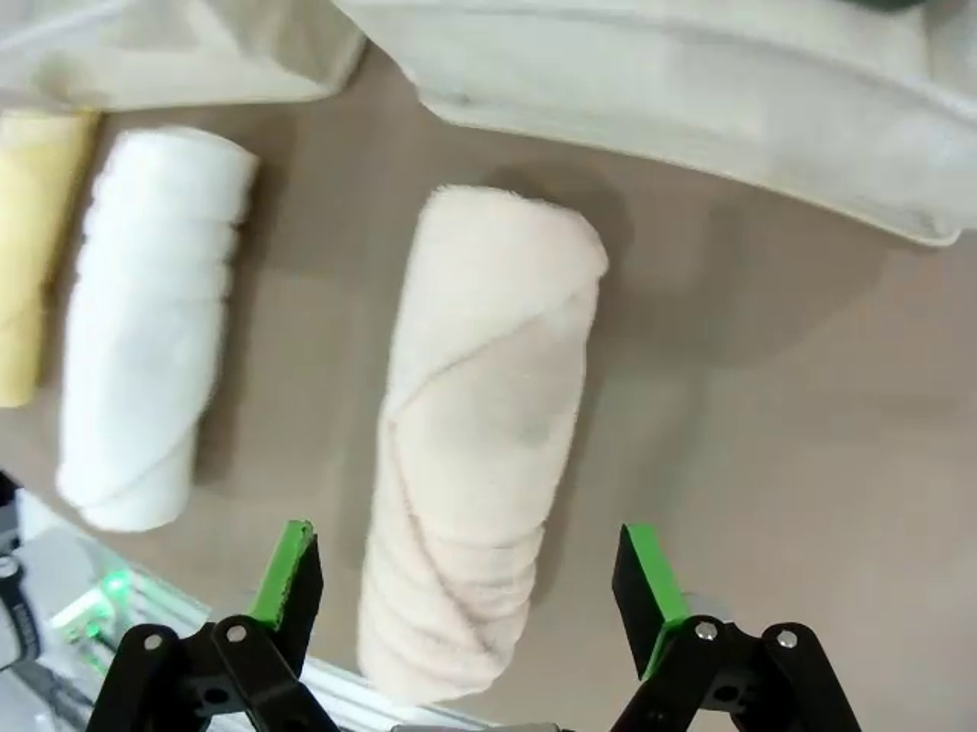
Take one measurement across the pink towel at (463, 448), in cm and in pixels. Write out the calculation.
Real size ≈ 7.6 cm
Edge pixels: (378, 431), (564, 468)
Size in pixels = sqrt((564 - 378)^2 + (468 - 431)^2) = 190 px
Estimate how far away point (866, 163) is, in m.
0.166
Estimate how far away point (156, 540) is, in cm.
33.5
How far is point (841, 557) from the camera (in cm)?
23.2
